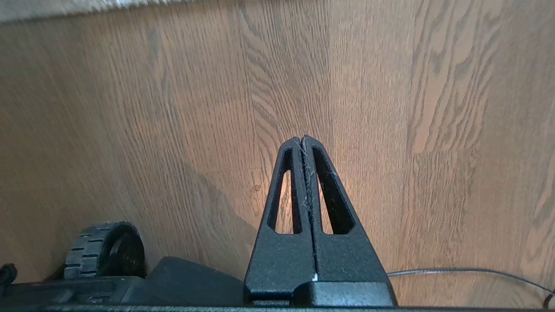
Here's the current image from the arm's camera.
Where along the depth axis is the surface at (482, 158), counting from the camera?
47.6cm
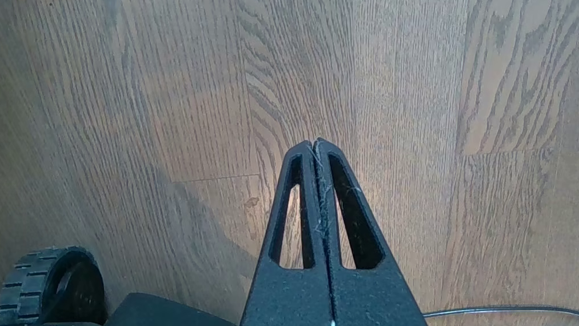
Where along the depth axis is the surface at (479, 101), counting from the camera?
43.7cm
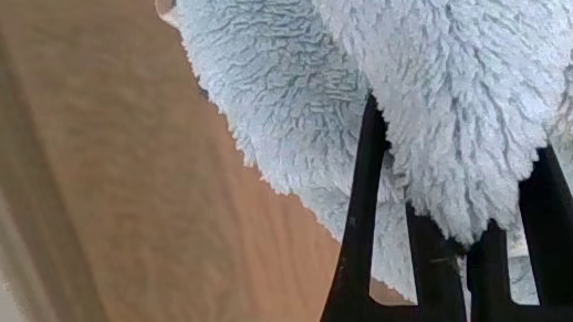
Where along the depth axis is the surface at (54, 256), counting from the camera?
58.8cm
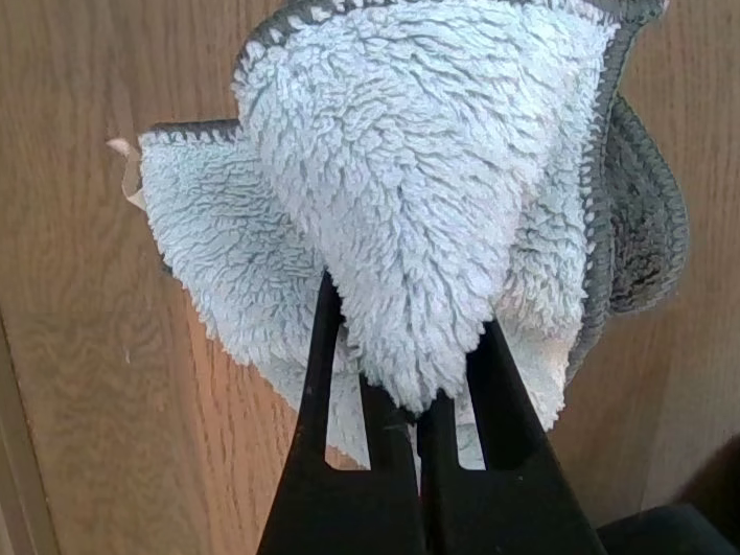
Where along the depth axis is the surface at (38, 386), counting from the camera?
51.1cm
